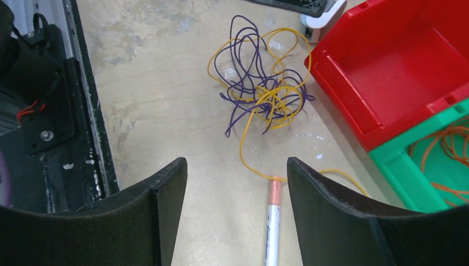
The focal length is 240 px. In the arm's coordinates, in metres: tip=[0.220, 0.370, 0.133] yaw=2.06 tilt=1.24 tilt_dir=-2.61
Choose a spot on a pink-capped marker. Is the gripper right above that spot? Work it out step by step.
Pink-capped marker: at (276, 184)
Spot straight below the gripper: (252, 187)
Offset right in the picture ≈ 0.026 m
Offset up in the picture ≈ 0.002 m
Picture right, in the arm's axes = (cos(yaw), sin(yaw)) = (cos(2.06), sin(2.06)) = (-0.470, 0.883)
Picture up, in the arm's axes = (-sin(yaw), cos(yaw)) = (-0.883, -0.470)
Move = offset right × picture right + offset up × picture up = 0.026 × (-0.470, 0.883) + 0.002 × (-0.883, -0.470) = (-0.014, 0.022) m
Goal = tip + move = (0.220, 0.370) + (-0.014, 0.022) = (0.206, 0.392) m
Distance to move = √((-0.014)² + 0.022²) = 0.026 m
Lined up (within 0.02 m)? 0.026 ≥ 0.02, so no
